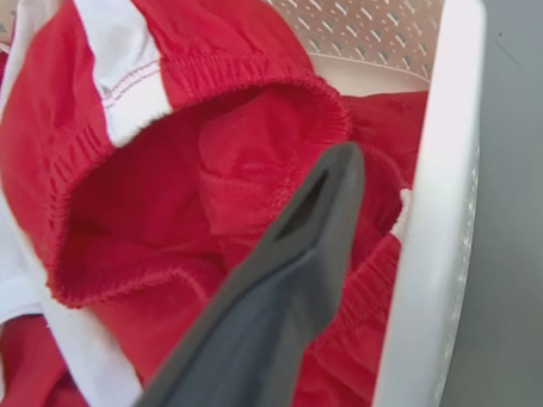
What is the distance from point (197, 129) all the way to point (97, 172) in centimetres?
3.6

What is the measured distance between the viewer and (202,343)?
75 mm

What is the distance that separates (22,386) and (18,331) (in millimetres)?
21

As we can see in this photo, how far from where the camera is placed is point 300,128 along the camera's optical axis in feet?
0.736

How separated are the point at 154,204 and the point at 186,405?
6.89 inches

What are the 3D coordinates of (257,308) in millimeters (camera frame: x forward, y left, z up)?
(78, 1, -13)

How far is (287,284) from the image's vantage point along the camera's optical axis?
0.081 meters

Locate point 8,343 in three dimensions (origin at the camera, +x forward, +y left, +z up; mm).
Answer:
(282, 100, -54)

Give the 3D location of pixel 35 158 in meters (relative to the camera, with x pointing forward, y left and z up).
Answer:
(0.226, 0.076, 0.017)

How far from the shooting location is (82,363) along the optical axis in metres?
0.255

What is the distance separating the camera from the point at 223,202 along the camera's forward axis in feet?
0.750

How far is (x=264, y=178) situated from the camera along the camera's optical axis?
8.91 inches

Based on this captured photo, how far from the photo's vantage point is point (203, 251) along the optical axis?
0.791 feet

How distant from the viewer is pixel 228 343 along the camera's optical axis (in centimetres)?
7.4

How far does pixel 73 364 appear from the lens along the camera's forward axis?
25.6 cm

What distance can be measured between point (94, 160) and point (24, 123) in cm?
3.3
